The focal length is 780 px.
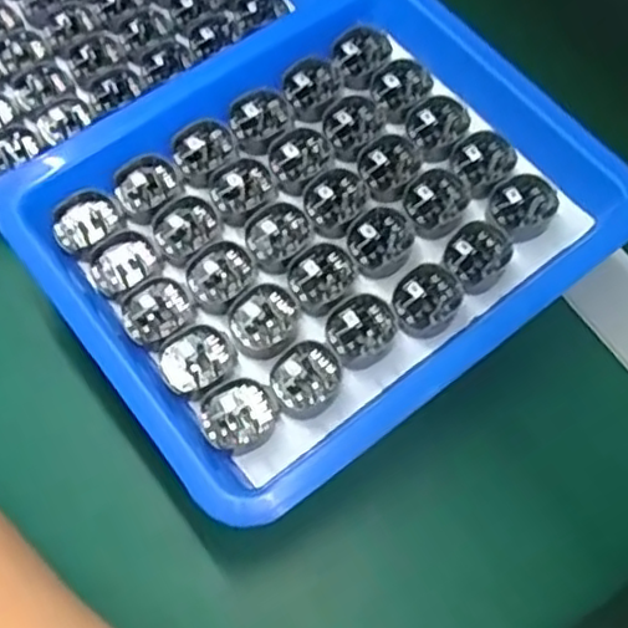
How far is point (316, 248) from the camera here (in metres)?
0.315

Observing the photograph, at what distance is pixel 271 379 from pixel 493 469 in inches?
4.13

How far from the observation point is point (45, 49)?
396 millimetres

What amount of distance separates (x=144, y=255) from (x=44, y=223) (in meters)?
0.042

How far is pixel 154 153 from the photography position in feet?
1.077

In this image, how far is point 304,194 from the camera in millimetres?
328

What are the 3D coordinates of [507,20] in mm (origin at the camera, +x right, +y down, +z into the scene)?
(456, -690, 1842)

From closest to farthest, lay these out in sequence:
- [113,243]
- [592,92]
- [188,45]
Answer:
[113,243] → [188,45] → [592,92]

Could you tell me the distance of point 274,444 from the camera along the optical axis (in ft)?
0.953

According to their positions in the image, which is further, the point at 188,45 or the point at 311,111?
the point at 188,45

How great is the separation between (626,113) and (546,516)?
115.4 centimetres

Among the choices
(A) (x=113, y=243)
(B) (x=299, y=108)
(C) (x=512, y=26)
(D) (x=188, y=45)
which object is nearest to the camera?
(A) (x=113, y=243)

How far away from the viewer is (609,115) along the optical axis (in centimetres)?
131.3

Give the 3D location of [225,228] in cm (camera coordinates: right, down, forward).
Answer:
(-3.6, -3.5, 32.0)

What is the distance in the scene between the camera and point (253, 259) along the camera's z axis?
314 millimetres

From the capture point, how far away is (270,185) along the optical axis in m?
0.329

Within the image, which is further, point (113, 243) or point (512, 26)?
point (512, 26)

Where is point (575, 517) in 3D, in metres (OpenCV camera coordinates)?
(0.105, 0.082, 0.313)

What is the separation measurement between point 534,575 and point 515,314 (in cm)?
10.5

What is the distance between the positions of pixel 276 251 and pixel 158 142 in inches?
2.80

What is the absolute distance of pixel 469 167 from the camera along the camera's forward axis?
1.103ft

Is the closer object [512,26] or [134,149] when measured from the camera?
[134,149]

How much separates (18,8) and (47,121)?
3.24 inches
